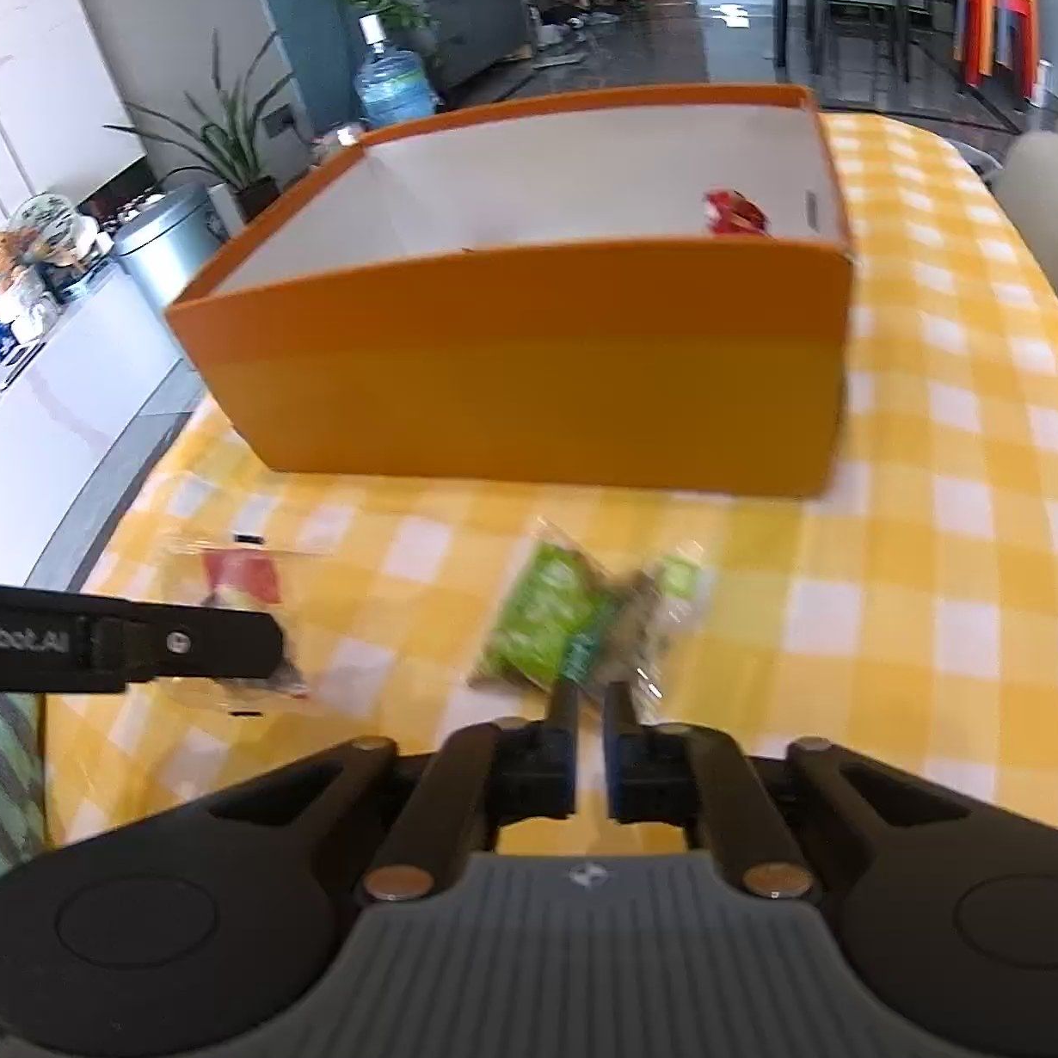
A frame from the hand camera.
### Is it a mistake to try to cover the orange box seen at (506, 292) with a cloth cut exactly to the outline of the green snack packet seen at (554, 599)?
Yes.

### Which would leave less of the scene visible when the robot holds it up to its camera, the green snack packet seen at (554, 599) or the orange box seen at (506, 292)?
The orange box.

